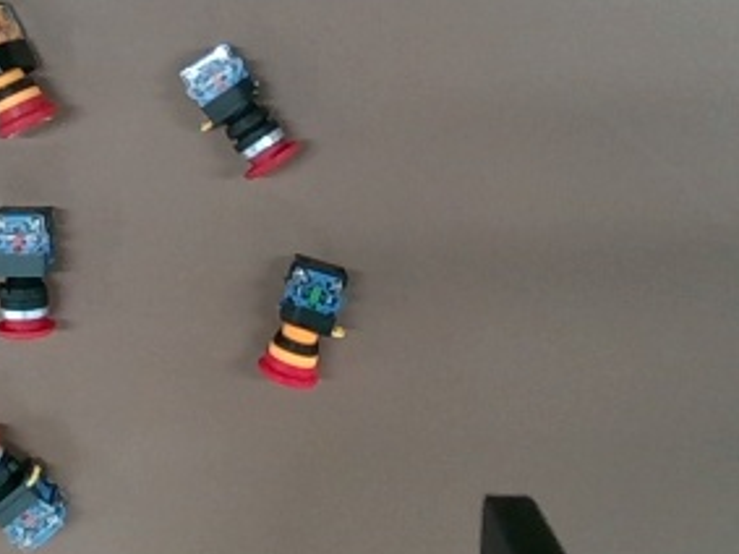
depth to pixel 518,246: 64.4 cm
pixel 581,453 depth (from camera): 68.7 cm
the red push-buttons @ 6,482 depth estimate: 63.8 cm
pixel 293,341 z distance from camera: 61.8 cm
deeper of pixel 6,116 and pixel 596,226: pixel 596,226
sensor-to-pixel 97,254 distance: 61.8 cm
